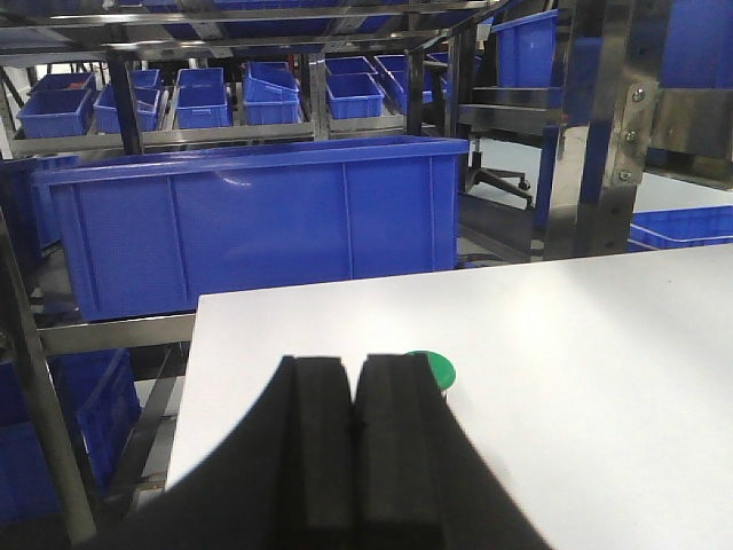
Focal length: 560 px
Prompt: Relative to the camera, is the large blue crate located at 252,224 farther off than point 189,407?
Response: Yes.

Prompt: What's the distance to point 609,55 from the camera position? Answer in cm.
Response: 63.1 centimetres.

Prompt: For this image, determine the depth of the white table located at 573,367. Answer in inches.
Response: 17.6 inches.

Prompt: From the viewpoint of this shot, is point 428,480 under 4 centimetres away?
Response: No.

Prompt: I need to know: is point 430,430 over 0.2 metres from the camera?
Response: No.

